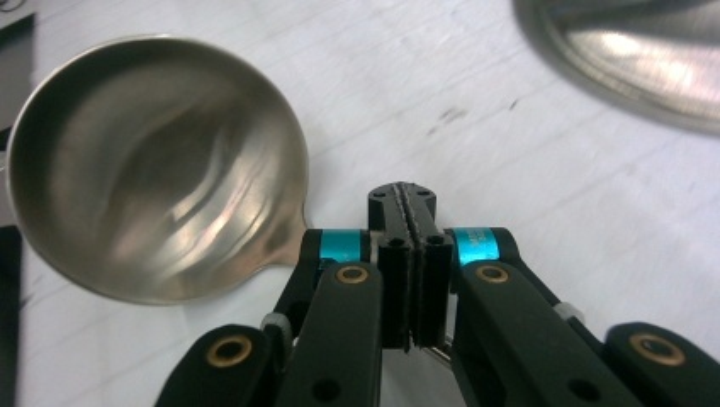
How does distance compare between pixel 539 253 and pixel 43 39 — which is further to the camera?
pixel 43 39

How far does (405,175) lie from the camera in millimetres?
121

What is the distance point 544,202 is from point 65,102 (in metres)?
0.125

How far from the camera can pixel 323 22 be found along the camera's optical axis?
17.2 cm

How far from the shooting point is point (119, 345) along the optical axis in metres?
0.112

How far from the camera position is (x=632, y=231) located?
99 millimetres

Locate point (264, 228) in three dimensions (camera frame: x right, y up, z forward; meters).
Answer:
(-0.027, -0.007, 0.105)

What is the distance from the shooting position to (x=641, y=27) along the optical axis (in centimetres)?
12.7

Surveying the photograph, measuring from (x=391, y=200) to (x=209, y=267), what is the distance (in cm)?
5.6

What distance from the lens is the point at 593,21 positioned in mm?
134

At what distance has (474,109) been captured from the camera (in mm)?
129

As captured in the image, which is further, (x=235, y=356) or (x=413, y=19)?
(x=413, y=19)

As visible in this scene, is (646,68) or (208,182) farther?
(646,68)

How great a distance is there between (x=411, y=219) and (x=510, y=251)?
21 mm

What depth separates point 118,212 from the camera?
0.300ft

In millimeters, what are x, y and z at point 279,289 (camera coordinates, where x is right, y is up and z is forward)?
(-23, -25, 105)

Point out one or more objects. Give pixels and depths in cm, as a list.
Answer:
- bowl [153, 170]: 9.3 cm

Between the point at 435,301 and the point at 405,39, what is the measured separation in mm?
120
